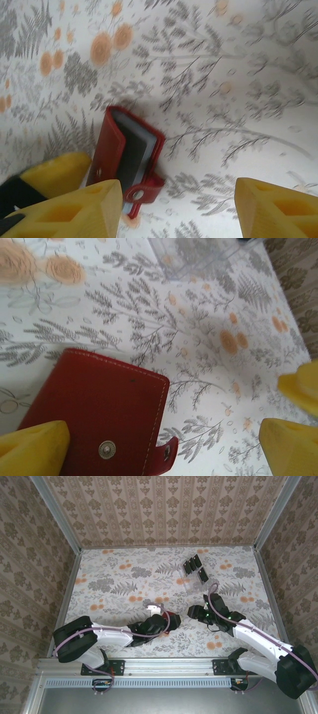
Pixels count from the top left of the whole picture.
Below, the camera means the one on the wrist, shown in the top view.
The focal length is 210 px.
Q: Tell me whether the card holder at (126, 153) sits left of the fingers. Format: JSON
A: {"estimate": true}
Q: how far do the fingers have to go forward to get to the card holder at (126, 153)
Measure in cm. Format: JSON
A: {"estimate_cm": 8.8}
